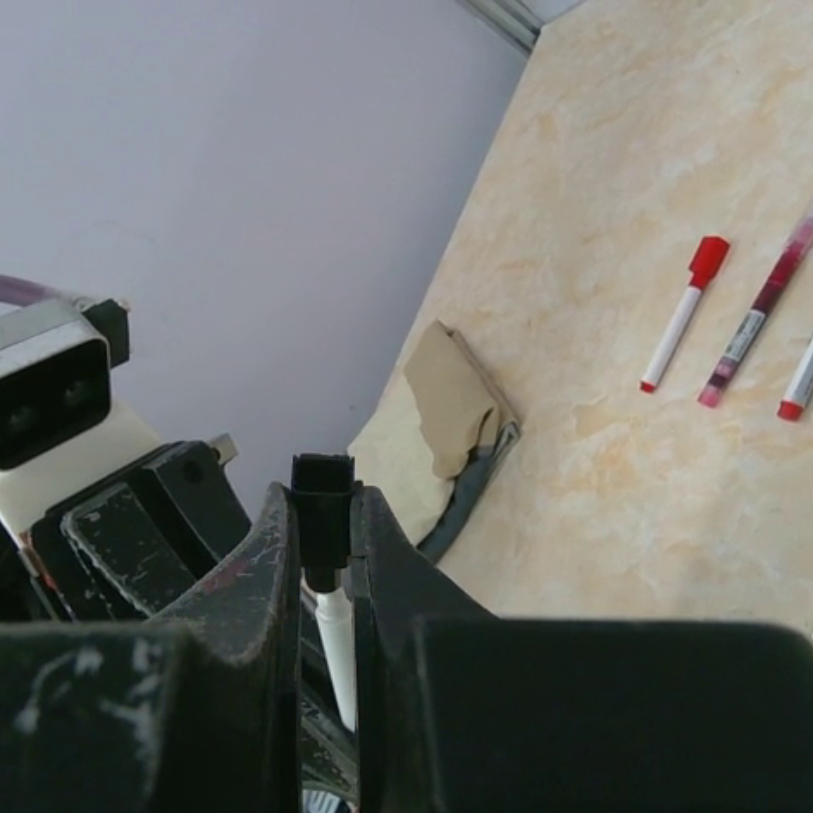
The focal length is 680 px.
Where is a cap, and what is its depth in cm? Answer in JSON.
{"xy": [705, 266], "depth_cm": 41.6}
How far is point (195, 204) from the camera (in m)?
0.712
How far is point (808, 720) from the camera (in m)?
0.031
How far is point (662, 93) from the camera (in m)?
0.540
